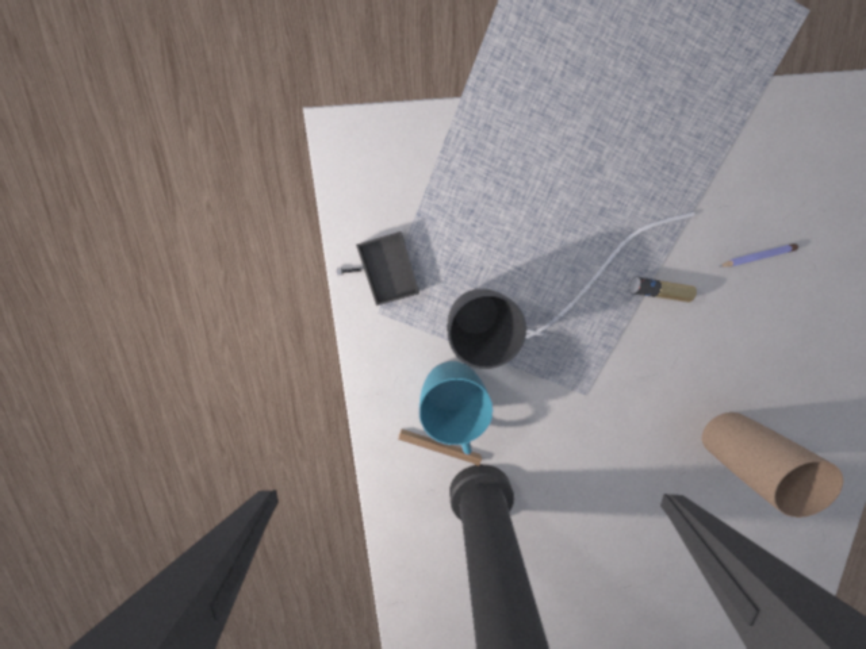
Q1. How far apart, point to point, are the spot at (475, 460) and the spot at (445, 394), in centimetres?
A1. 10.5 cm

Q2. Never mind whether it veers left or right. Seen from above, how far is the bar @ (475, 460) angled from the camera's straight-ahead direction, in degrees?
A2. 65°

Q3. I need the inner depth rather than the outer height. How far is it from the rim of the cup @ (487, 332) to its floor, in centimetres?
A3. 8.1 cm

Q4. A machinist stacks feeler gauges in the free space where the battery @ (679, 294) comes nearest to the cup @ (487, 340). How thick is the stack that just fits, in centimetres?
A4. 15.2 cm

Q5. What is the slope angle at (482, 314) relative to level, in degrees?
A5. 0°

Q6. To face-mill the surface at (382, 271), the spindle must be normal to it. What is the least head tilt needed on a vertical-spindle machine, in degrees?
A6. 0°

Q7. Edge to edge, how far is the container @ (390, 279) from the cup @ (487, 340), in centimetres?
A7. 4.0 cm

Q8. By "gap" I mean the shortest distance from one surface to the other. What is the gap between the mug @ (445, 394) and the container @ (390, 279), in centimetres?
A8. 9.1 cm

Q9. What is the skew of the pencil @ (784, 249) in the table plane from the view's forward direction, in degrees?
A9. 79°

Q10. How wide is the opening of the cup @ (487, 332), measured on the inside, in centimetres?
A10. 7.4 cm

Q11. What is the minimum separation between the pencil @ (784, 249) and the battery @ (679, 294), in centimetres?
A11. 4.0 cm

